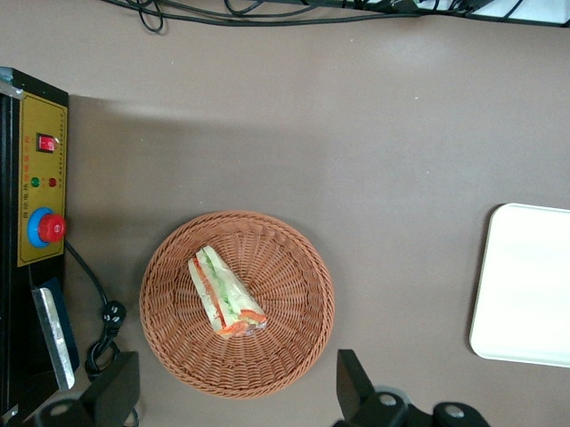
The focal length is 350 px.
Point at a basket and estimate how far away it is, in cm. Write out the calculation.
Position in the image: (283, 273)
Opposite edges: (140, 304), (333, 304)
Size in pixels = 333 - 140 = 193 px
Actual size ~ 29.2 cm
Depth = focal length * actual size / size in pixels = 350 * 29.2 / 193 = 53.0 cm
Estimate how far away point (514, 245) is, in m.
0.568
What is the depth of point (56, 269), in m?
0.536
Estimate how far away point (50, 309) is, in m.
0.470
